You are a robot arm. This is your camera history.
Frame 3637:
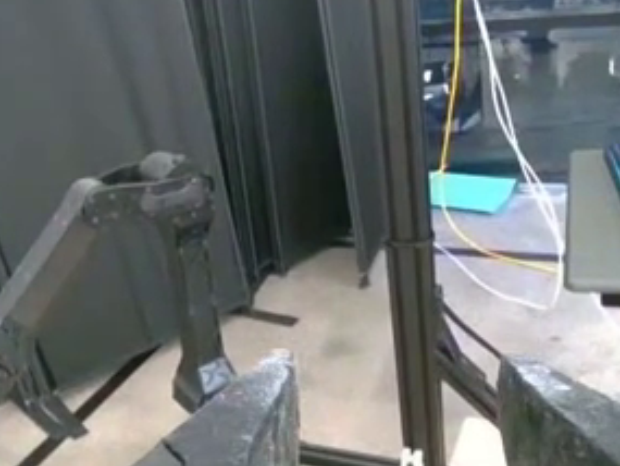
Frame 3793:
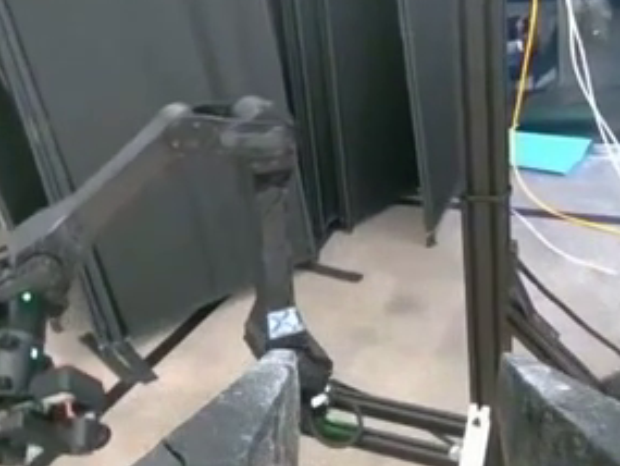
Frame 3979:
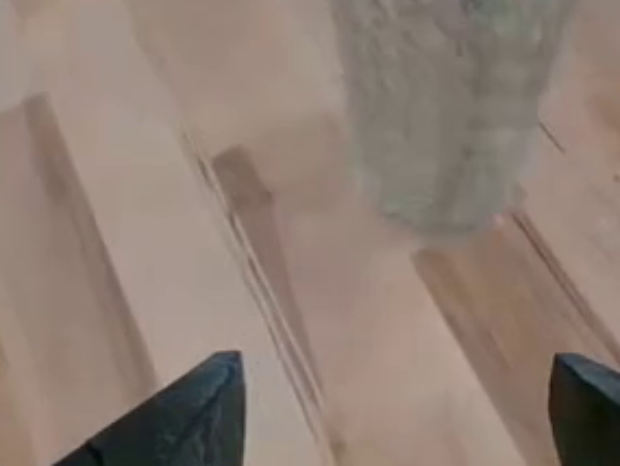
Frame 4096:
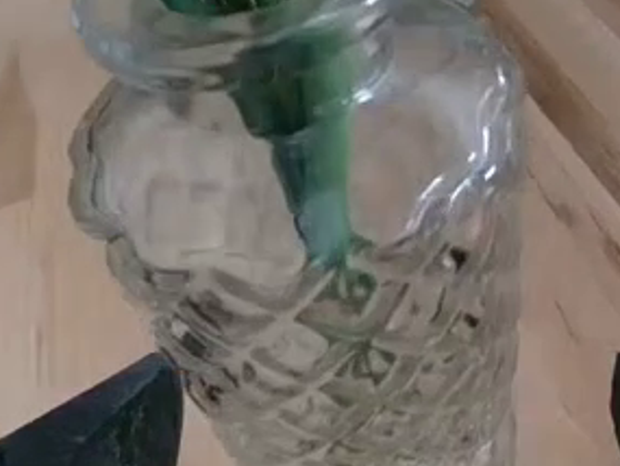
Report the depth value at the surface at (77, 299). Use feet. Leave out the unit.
0.7

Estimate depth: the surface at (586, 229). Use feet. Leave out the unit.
0.7

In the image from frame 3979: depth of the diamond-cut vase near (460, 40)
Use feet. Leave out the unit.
0.4

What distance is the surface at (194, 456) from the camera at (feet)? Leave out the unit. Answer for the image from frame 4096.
0.6

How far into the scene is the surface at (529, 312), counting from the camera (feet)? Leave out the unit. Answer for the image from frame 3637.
8.5

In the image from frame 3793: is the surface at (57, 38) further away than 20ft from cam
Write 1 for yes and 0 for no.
0

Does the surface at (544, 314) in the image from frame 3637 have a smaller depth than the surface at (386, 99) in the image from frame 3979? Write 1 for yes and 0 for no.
0

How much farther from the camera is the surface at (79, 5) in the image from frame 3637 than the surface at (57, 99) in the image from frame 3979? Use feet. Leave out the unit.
6.1

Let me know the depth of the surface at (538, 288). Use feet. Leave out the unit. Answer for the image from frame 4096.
0.6

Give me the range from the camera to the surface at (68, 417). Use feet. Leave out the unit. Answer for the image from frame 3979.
0.7

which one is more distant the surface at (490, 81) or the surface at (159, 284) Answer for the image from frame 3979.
surface at (159, 284)

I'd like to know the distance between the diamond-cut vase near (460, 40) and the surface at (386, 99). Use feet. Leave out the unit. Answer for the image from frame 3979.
0.1

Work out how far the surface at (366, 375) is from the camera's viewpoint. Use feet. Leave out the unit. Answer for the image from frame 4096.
0.3

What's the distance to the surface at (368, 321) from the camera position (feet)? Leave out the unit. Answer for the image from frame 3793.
8.3

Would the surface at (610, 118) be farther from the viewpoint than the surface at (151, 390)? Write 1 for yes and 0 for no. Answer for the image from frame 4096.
1

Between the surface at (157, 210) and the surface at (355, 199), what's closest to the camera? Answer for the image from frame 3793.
surface at (157, 210)

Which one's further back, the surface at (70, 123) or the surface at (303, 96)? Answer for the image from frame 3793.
surface at (303, 96)

